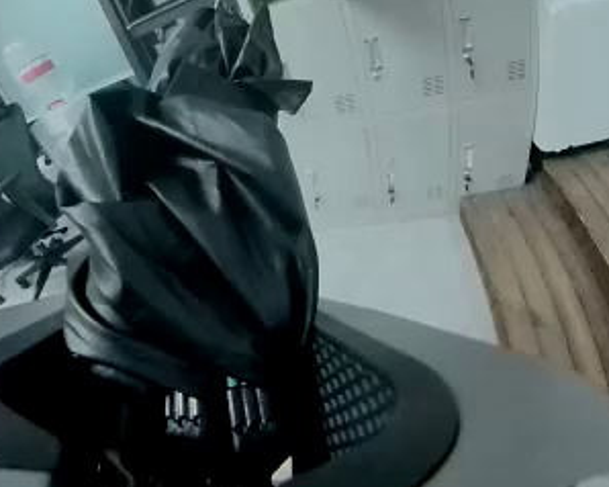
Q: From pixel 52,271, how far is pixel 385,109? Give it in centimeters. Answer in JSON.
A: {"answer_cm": 199.6}
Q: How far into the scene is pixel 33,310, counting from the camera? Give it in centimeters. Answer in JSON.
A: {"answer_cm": 7.0}
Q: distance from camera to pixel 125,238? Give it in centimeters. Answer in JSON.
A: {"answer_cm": 6.9}
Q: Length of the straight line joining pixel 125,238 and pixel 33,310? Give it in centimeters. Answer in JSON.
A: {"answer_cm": 4.0}
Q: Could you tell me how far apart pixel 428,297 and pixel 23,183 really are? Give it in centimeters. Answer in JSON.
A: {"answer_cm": 197.8}
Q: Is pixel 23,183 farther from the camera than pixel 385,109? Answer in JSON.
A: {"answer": true}
